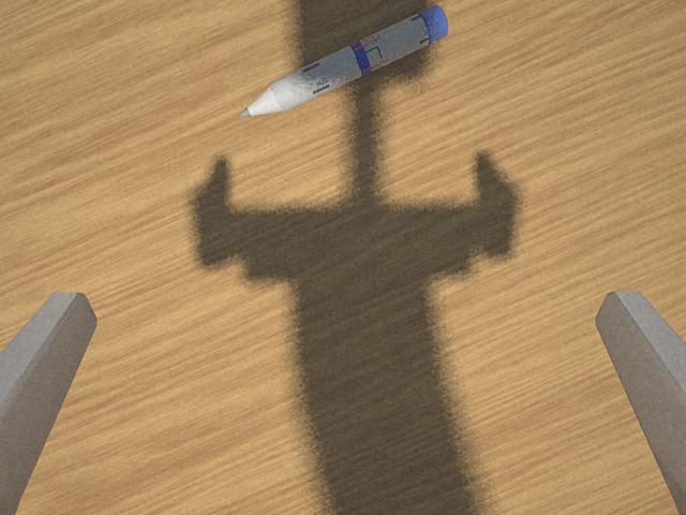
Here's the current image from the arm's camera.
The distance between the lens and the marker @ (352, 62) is 23.6 cm.
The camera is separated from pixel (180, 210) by 25.9 cm.
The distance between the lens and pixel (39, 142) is 24.6 cm.
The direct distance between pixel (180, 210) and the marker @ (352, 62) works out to 11.6 cm.
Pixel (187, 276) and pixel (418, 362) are 14.1 cm apart.
